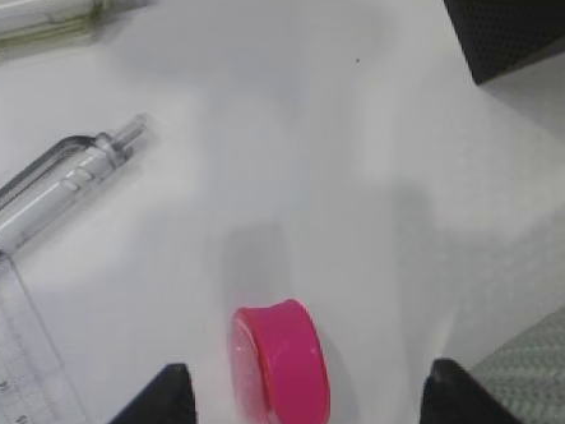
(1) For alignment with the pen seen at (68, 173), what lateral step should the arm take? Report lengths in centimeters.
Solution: Left by 6.5 cm.
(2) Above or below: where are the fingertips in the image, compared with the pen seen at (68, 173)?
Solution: Below.
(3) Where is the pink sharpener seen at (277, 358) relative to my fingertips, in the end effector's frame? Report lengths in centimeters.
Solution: Left by 0.7 cm, down by 2.2 cm, forward by 4.0 cm.
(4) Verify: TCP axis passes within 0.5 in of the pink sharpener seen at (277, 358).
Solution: No.
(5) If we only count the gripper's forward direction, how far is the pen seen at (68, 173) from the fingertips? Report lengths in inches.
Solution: Roughly 2.8 in.
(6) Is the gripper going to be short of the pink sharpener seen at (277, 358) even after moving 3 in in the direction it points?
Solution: No.
